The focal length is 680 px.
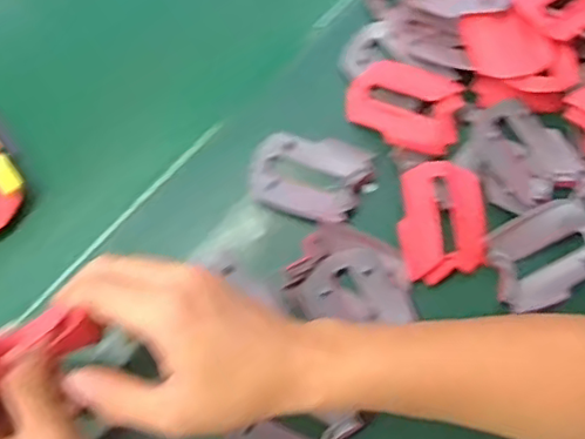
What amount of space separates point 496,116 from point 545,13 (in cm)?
8.4

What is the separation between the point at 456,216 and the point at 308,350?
155 mm

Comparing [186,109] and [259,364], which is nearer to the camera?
[259,364]

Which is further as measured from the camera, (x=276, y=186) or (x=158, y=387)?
(x=276, y=186)

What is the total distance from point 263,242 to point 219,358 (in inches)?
5.21

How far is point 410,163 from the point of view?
46.8cm

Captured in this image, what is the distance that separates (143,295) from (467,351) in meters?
0.174

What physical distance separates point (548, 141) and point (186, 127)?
71.6 cm

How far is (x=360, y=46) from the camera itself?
0.506 meters

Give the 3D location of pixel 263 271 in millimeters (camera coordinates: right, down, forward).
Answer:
(-17, 34, 466)

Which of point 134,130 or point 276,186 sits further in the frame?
point 134,130

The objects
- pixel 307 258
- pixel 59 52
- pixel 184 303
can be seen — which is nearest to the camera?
pixel 184 303

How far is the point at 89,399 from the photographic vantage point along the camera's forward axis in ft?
1.190

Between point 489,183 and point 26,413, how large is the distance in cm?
30.8

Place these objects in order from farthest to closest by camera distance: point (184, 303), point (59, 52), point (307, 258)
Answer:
point (59, 52) > point (307, 258) > point (184, 303)

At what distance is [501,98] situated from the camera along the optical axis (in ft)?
1.564

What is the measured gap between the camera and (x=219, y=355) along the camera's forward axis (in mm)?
355

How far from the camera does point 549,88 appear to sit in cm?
45.7

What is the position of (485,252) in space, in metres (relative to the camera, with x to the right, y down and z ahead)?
(0.134, 0.023, 0.457)

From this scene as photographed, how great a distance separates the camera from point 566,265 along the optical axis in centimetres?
44.7

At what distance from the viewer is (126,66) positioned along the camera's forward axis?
1.057 metres

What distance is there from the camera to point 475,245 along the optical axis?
45.7 cm

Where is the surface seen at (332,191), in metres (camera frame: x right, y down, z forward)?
(0.030, -0.020, 0.473)
